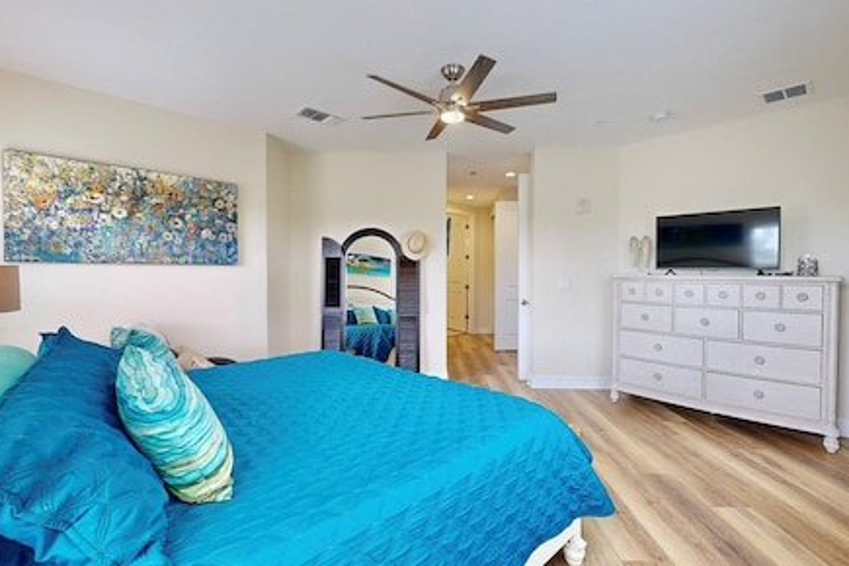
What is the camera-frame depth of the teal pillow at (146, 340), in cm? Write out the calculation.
Opposite edges: (110, 342), (174, 350)
Real span parallel to the image plane ≈ 25.4 cm
Apparent span = √((174 - 110)² + (350 - 342)²) = 64 px
Focal length ≈ 430 px
Distance = focal length × real span / apparent span = 430 × 25.4 / 64 = 170.7 cm
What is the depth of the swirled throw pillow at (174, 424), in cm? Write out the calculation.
Opposite edges: (122, 350), (231, 498)
Real span parallel to the image plane ≈ 45.0 cm
Apparent span = √((231 - 122)² + (498 - 350)²) = 184 px
Distance = focal length × real span / apparent span = 430 × 45.0 / 184 = 105.2 cm
